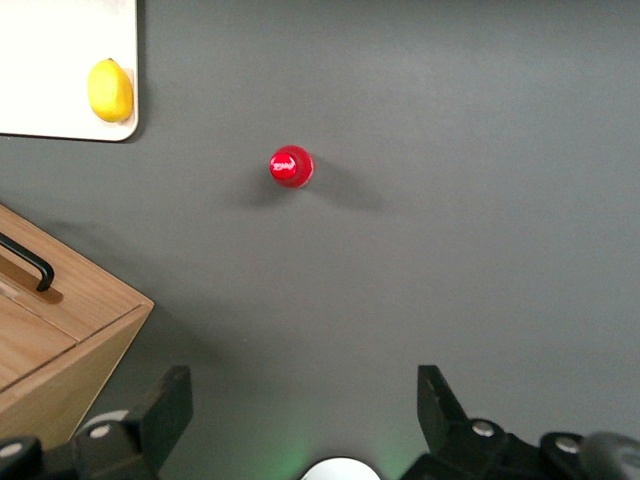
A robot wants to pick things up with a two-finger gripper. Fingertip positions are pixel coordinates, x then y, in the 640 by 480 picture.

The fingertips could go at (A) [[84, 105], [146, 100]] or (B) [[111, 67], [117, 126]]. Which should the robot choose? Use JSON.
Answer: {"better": "A", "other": "finger_hits_object"}

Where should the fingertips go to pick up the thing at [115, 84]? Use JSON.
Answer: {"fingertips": [[98, 120], [128, 65]]}

